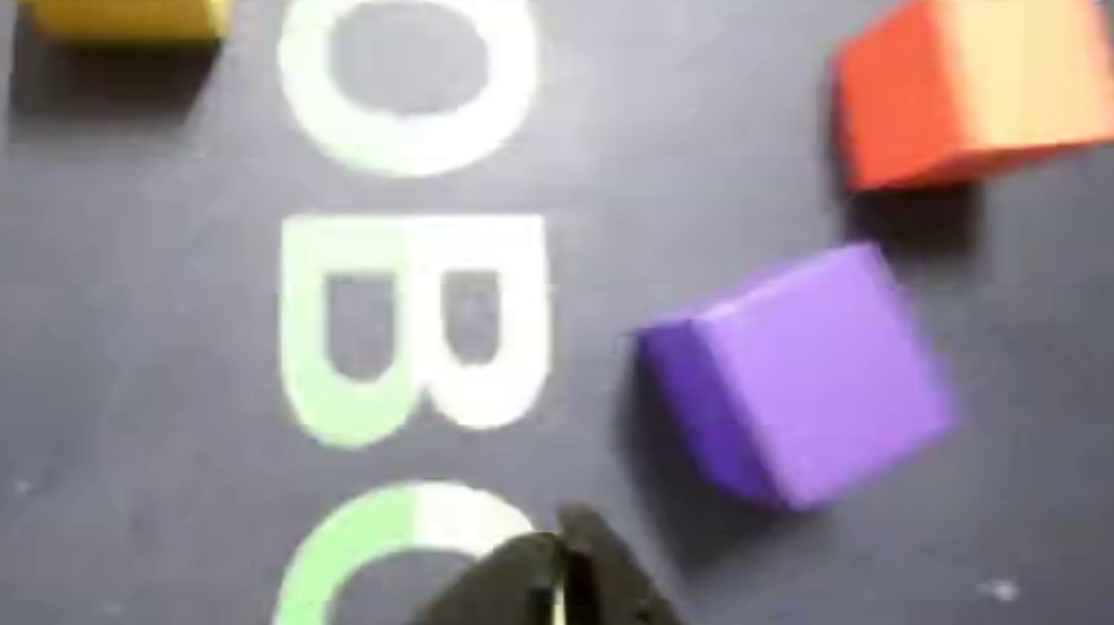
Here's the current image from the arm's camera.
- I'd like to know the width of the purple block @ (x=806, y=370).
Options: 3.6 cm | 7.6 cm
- 3.6 cm
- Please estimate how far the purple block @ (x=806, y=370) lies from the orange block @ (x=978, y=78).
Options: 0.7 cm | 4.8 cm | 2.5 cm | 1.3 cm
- 4.8 cm
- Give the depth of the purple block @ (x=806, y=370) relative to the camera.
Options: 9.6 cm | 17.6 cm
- 9.6 cm
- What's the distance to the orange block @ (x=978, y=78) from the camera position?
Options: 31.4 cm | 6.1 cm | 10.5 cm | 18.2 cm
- 10.5 cm
